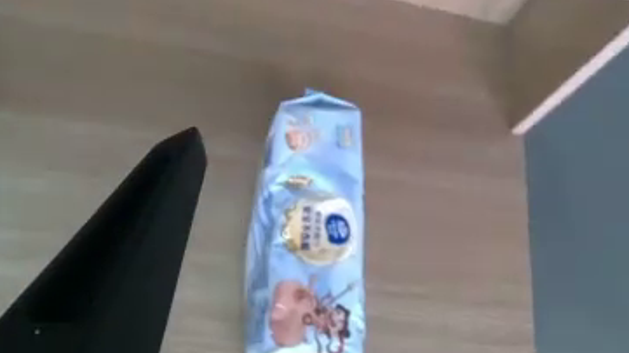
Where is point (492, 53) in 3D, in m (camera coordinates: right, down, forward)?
(0.213, -0.148, 0.662)

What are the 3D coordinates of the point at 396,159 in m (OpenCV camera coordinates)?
(0.086, -0.018, 0.586)

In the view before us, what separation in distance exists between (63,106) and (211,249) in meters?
0.186

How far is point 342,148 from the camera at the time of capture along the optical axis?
1.638ft

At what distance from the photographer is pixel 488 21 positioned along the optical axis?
0.672 m

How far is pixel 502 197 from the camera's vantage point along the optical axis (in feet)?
1.944

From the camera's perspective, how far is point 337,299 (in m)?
0.447

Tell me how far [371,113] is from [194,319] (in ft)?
0.885

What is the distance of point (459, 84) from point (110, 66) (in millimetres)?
365

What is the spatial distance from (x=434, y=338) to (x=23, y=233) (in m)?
0.365

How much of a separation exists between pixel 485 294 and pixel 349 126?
0.710 feet

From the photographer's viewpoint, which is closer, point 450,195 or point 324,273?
point 324,273

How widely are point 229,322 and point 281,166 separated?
142 millimetres

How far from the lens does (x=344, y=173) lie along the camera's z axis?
19.33 inches

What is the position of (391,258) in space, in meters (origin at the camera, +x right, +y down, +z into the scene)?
(0.075, 0.079, 0.544)

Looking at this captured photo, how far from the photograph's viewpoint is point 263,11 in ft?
2.036

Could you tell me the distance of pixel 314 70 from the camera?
1.989ft

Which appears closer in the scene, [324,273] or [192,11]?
[324,273]

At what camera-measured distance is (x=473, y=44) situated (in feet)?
2.168

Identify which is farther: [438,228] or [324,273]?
[438,228]

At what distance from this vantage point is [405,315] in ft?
1.726
